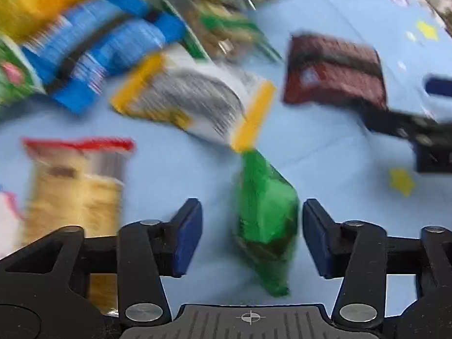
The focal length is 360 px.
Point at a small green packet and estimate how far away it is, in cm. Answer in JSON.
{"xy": [265, 221], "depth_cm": 14.0}
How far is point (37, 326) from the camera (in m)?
0.050
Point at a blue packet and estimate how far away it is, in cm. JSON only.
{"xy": [102, 40], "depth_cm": 18.9}
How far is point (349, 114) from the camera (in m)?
0.267
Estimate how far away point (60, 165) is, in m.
0.145
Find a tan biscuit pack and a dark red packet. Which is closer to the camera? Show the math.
Tan biscuit pack: at (77, 187), depth ≈ 14.2 cm
Dark red packet: at (333, 72), depth ≈ 24.5 cm
Compare the depths: 14.2 < 24.5
Closer to the camera: tan biscuit pack
